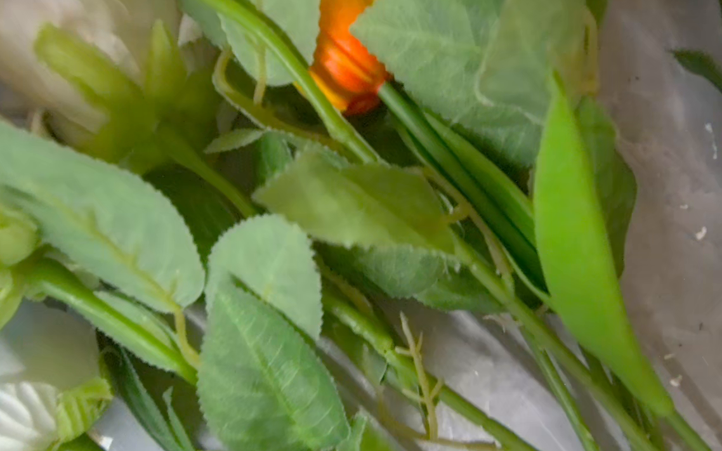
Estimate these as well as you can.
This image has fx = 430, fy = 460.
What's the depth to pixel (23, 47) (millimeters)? 133 mm
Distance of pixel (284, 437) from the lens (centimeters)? 13.1 cm
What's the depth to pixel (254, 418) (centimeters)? 12.9 cm
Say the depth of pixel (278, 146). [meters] 0.126 m
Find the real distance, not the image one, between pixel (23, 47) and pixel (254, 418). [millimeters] 112 mm
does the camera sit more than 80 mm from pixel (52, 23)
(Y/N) Y
